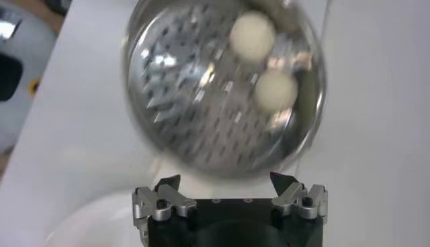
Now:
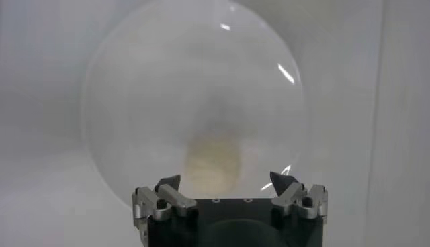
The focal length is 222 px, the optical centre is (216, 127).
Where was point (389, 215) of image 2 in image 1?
out of view
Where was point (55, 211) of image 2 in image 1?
out of view
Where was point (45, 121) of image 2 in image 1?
out of view
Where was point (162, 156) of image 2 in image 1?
out of view
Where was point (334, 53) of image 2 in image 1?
hidden
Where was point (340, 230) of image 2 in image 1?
out of view
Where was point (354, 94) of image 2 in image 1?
out of view
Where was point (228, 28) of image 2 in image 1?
hidden
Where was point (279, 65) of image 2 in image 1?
hidden
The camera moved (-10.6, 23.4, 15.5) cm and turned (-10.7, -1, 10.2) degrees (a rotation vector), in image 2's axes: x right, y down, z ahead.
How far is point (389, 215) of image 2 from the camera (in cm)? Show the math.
Same point in image 1: out of view, so can't triangulate
Depth ≈ 42.6 cm
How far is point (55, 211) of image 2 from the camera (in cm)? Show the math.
Same point in image 1: out of view, so can't triangulate
Depth ≈ 27.1 cm
